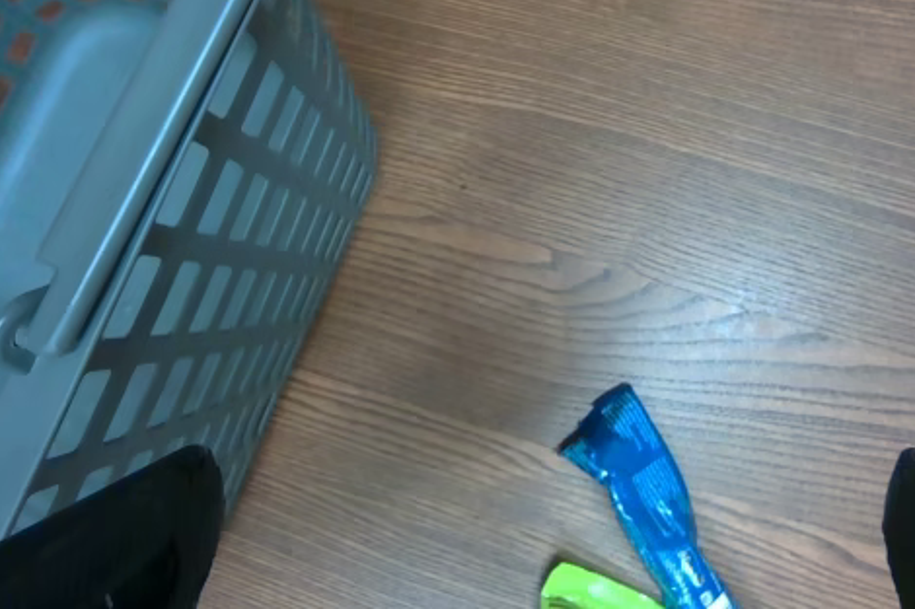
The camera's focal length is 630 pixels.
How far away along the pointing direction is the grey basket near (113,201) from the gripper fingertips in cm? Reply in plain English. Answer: Close to 6.8 centimeters.
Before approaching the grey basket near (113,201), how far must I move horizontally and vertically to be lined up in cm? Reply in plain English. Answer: Shift it 10.1 centimeters to the left and 1.9 centimeters up.
